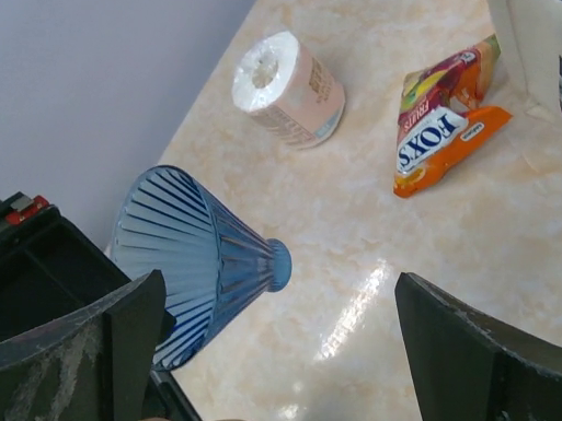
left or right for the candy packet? Right
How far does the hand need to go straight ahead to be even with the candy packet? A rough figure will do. 10 inches
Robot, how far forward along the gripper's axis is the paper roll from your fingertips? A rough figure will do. 13 inches
